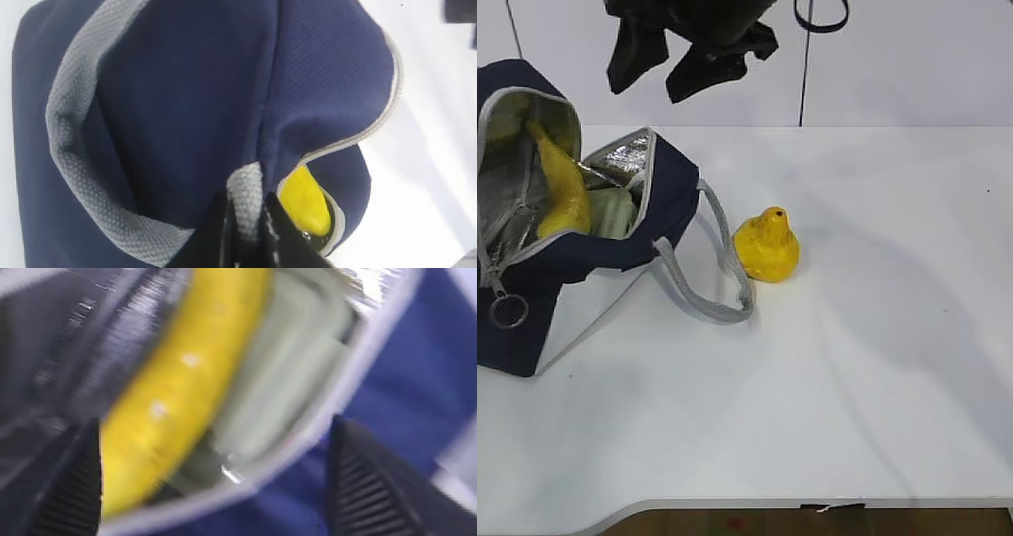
How far are the pincers' tips from the banana at pixel [190, 352]? Roughly 14.5 centimeters.
